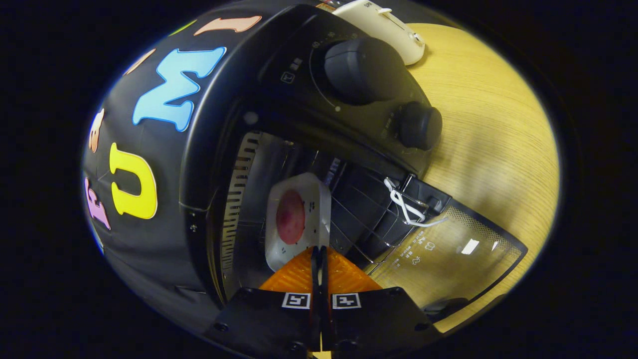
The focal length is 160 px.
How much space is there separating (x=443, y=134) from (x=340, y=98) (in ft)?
0.488

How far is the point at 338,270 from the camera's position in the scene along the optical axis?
0.099m

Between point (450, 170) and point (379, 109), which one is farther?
point (450, 170)

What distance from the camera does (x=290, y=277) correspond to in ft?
0.287

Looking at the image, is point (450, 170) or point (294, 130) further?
point (450, 170)

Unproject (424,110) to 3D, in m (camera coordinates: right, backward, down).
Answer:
(0.064, -0.077, -0.051)

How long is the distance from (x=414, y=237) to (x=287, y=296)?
142 millimetres

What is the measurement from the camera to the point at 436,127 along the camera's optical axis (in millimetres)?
87

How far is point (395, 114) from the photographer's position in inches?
3.29

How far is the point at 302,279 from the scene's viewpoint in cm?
8.6

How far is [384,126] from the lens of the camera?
0.274 feet

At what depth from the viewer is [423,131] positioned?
7.9cm

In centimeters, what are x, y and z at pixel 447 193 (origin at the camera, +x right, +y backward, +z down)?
(12.5, -12.6, 1.4)

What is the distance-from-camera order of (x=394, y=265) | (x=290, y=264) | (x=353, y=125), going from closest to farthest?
(x=353, y=125) → (x=290, y=264) → (x=394, y=265)

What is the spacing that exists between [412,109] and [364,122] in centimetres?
4.0

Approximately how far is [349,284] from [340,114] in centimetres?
11.1

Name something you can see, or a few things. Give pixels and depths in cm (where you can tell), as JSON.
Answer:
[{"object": "large knob", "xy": [361, 69]}, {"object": "food", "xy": [290, 217]}, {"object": "smaller knob", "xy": [421, 125], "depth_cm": 7.8}, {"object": "white cord", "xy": [406, 207]}, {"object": "wire rack", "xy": [359, 219]}, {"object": "cream-coloured appliance", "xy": [389, 25]}]

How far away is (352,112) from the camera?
70 millimetres
